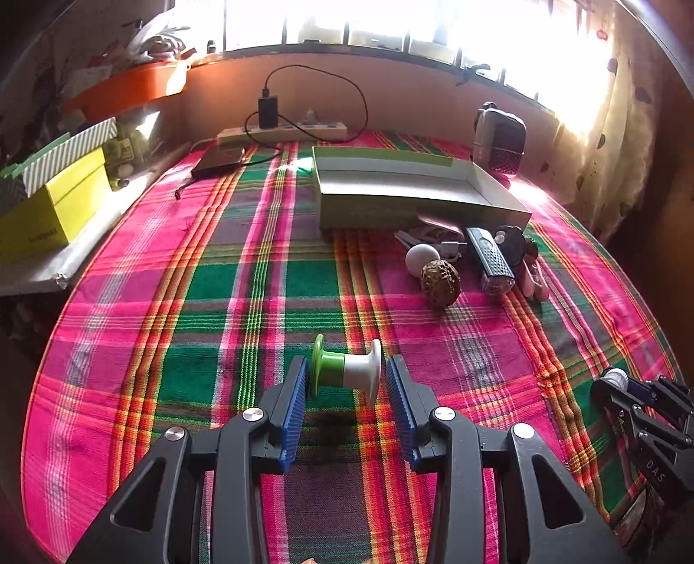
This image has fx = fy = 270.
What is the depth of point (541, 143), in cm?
56.9
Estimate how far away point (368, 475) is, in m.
0.10
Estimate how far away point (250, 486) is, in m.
0.05
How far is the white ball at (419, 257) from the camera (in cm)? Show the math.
Real size: about 2.5 cm
Opposite edges: (407, 269), (432, 246)
Size in the image = sqrt((432 - 407)^2 + (269 - 246)^2) = 34 px
Depth = focal length * real size / size in the image = 270 * 2.5 / 34 = 19.9 cm
